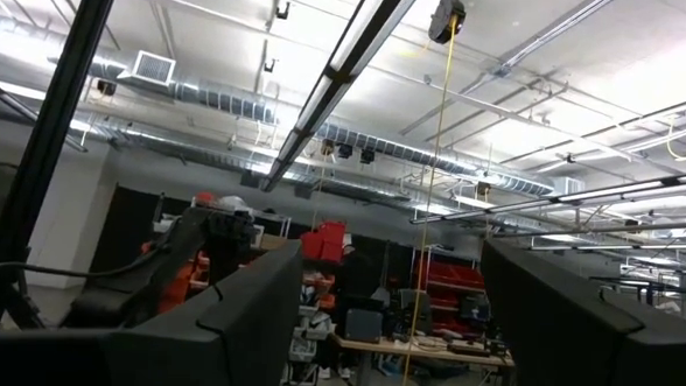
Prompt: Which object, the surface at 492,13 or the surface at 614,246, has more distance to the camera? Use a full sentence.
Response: Out of the surface at 492,13 and the surface at 614,246, the one further from the camera is the surface at 614,246.

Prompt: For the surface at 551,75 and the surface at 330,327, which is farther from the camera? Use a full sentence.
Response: Between the surface at 551,75 and the surface at 330,327, the one lying at greater depth is the surface at 551,75.

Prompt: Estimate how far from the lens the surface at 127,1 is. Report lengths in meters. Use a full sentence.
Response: The surface at 127,1 lies at roughly 2.96m from the camera.

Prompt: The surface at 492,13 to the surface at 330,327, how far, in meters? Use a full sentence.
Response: From the surface at 492,13 to the surface at 330,327 it is 2.25m.

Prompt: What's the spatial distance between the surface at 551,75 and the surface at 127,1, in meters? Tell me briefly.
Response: Straight-line distance, the surface at 551,75 to the surface at 127,1: 3.37m.

